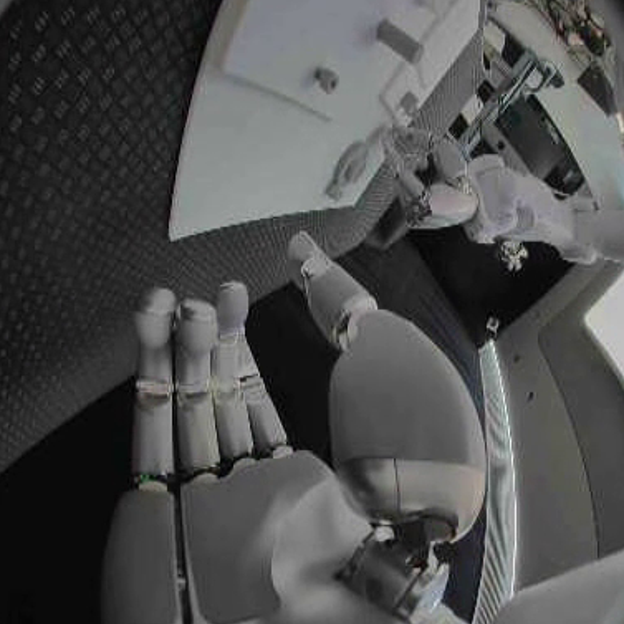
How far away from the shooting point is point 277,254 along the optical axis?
352 millimetres

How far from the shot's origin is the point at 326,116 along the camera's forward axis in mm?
189

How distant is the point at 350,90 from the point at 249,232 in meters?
0.168

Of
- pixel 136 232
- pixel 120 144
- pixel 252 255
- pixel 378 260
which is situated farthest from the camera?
pixel 378 260

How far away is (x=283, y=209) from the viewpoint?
0.267 m

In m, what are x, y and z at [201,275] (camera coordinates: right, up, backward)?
(-0.126, 0.035, -0.234)

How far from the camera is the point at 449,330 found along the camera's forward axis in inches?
91.69

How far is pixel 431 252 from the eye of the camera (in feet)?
7.659

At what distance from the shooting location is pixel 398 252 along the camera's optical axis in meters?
2.202

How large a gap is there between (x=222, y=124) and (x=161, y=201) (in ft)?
0.205

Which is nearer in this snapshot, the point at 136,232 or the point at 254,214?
the point at 136,232

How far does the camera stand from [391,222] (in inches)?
65.91

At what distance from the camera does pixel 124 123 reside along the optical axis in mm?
77

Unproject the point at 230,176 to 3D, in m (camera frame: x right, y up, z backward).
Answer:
(-0.066, 0.091, -0.165)

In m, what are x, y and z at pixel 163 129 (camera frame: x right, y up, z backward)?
(-0.088, 0.090, -0.099)

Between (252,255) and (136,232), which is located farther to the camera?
(252,255)

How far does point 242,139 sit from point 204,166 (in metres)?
0.034

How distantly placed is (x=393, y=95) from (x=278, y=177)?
18.2cm

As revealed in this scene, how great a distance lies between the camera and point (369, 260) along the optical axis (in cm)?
198.5

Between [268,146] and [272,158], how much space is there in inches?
0.59

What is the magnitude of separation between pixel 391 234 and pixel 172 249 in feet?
5.730

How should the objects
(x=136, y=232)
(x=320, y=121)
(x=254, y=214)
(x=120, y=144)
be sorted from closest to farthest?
(x=120, y=144) < (x=136, y=232) < (x=320, y=121) < (x=254, y=214)

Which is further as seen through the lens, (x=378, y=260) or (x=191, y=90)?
(x=378, y=260)
